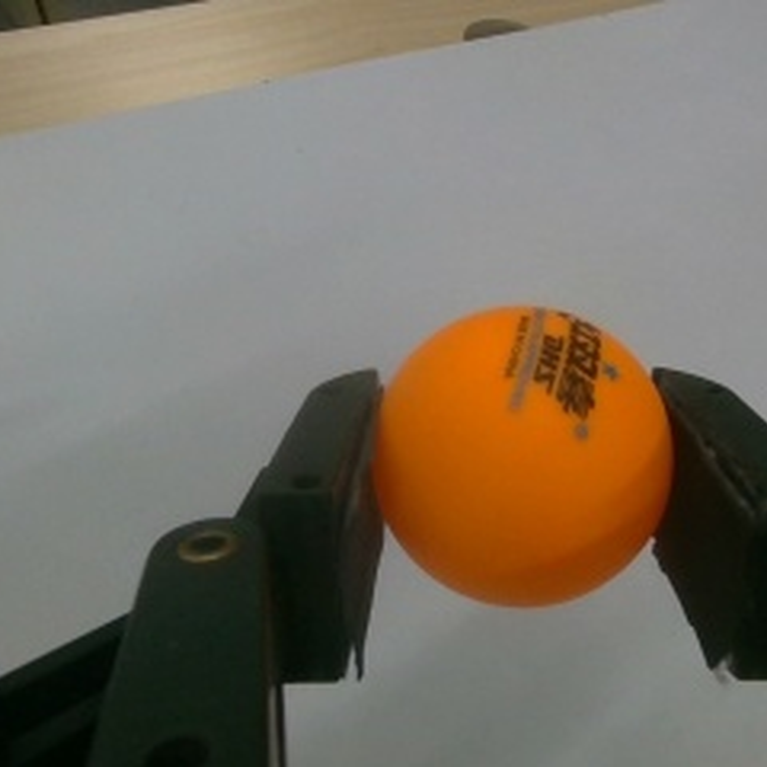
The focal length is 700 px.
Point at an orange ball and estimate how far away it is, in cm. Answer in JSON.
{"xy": [525, 439], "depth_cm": 7.0}
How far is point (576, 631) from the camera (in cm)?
19.2
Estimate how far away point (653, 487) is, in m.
0.07
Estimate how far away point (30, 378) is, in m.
0.20
